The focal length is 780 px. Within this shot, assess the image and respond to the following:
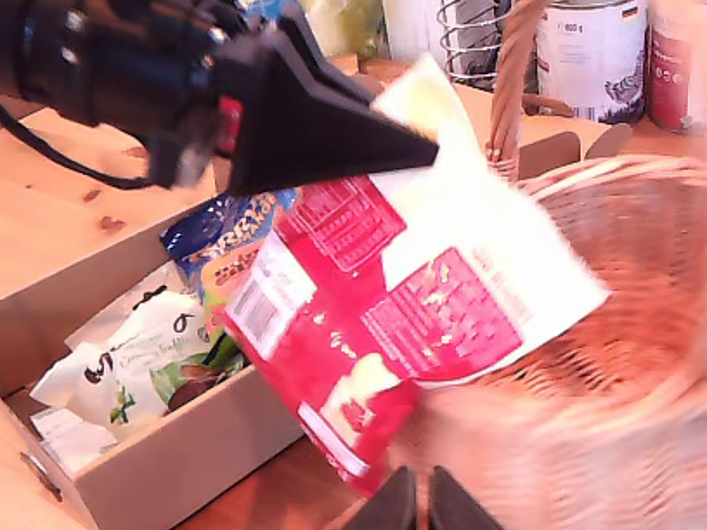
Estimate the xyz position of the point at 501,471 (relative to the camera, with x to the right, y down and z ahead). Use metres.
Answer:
(0.061, 0.085, 0.314)

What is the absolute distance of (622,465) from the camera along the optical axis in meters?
0.29

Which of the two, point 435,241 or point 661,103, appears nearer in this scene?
point 435,241

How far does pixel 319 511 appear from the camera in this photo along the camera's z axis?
416 mm

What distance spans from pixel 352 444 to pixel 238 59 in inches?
6.11

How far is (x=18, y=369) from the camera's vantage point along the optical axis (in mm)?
551

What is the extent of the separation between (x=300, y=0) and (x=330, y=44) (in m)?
0.05

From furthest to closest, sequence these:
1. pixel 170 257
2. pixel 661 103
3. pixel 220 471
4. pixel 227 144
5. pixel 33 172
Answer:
pixel 33 172 > pixel 661 103 > pixel 170 257 > pixel 220 471 > pixel 227 144

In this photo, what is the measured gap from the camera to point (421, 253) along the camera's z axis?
1.048ft

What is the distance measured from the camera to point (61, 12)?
11.25 inches

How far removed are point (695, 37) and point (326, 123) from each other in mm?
132

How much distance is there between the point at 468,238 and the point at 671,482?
12.8 cm

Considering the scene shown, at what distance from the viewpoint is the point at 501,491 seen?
32.0 cm

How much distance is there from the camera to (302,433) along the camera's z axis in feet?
1.53

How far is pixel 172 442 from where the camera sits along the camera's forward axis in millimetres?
407

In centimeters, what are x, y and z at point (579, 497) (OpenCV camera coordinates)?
(9.3, 9.6, 31.1)

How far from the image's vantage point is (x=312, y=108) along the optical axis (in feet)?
0.98

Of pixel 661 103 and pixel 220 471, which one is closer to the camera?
pixel 220 471

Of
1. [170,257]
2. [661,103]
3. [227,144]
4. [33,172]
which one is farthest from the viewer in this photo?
[33,172]

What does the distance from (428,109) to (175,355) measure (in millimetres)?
245

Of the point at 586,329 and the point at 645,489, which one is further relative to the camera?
the point at 586,329

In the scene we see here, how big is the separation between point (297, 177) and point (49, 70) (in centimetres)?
9.3

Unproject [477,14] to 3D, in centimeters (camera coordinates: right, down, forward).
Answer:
(12.5, -25.1, 80.6)
